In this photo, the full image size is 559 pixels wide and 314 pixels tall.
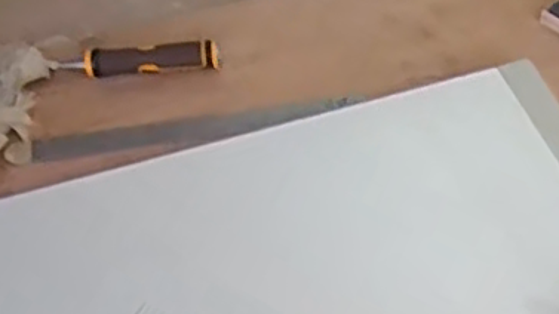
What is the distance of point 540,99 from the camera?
802 mm

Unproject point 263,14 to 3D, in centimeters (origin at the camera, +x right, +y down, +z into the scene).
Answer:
(-1.7, -14.9, 89.2)

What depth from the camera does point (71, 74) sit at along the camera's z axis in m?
0.87

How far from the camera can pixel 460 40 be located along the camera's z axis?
0.88m

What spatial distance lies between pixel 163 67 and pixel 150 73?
0.01m

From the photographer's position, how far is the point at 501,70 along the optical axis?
32.66 inches

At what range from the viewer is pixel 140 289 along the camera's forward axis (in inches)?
27.38

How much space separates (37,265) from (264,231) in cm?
18.5

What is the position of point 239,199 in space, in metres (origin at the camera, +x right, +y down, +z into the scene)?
(-0.032, 0.034, 0.707)

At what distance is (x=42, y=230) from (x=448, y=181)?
342 mm

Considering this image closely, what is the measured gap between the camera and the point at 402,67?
87.1 centimetres

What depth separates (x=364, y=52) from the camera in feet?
2.87

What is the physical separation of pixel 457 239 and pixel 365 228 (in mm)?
77

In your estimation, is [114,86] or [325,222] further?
[114,86]

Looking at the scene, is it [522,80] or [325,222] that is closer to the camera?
[325,222]

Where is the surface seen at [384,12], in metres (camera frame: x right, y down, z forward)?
(0.111, -0.153, 0.894)

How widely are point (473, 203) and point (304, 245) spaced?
0.15 meters

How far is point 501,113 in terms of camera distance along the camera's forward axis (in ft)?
2.54

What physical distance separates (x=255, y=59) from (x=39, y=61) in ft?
0.70

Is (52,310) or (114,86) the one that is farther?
(114,86)

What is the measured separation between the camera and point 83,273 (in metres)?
0.71
